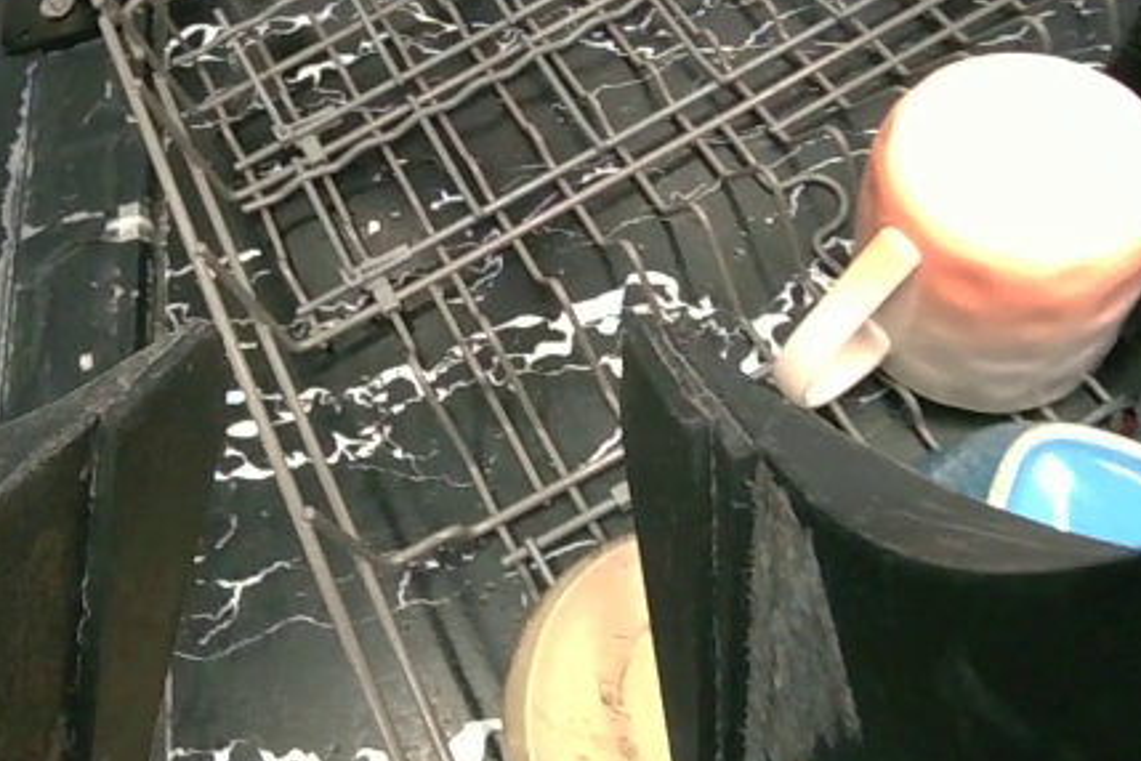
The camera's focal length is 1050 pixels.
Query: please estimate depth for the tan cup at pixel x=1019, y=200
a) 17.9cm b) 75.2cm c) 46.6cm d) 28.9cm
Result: d) 28.9cm
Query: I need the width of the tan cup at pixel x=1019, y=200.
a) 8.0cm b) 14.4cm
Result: a) 8.0cm
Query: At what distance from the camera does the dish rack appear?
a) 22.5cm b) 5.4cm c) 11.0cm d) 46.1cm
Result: d) 46.1cm
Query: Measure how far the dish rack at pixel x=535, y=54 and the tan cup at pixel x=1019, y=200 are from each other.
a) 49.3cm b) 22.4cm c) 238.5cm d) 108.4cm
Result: b) 22.4cm
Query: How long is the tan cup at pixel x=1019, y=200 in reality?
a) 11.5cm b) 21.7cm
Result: a) 11.5cm
